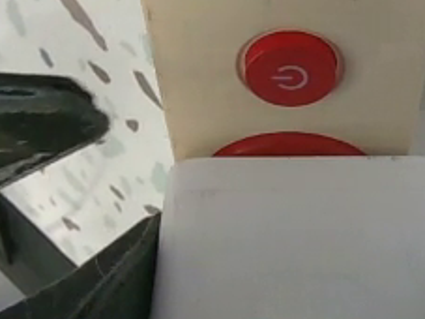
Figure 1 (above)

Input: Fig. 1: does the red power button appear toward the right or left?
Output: right
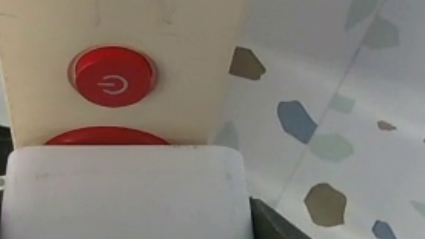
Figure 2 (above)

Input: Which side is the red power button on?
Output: left
